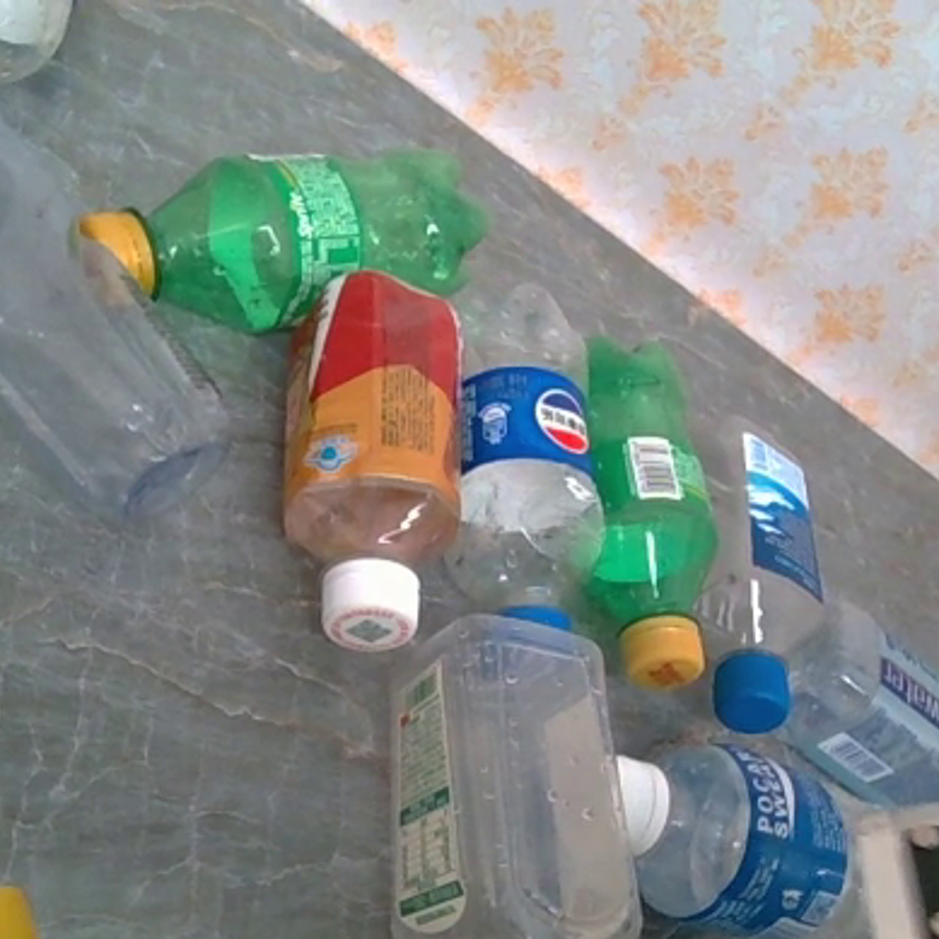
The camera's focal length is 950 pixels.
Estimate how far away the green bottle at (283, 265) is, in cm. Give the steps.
True span ≈ 5.8 cm
Edges: (280, 159), (285, 327)
Span in pixels = √((285 - 280)² + (327 - 159)²) = 168 px
Distance = focal length · true span / span in pixels = 950 · 5.8 / 168 = 32.8 cm
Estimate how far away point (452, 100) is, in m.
0.58
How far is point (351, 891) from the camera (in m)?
0.28
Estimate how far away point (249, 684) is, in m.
0.29
